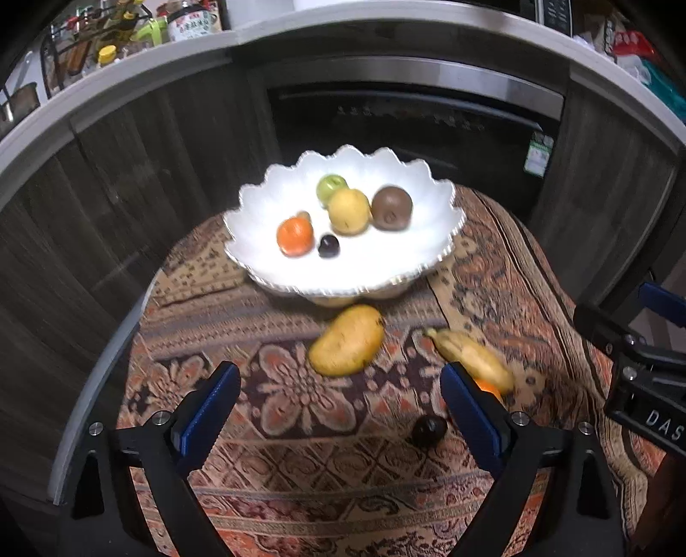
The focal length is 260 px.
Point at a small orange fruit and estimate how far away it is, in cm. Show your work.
Pixel: (294, 232)
Endpoints: (295, 217), (295, 256)
Size in the image = 256 - 217 = 39 px
True size ~ 4.8 cm
Distance = focal length * true size / size in the image = 260 * 4.8 / 39 = 32.0 cm
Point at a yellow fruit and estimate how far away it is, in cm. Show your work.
Pixel: (351, 341)
Endpoints: (323, 374), (378, 312)
Size in the image = sqrt((378 - 323)**2 + (374 - 312)**2) = 83 px
True size ~ 7.4 cm
Distance = focal length * true size / size in the image = 260 * 7.4 / 83 = 23.2 cm
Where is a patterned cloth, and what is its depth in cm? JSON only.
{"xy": [313, 467], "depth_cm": 18.3}
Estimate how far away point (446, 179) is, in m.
0.477
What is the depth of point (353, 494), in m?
0.166
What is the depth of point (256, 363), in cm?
24.6
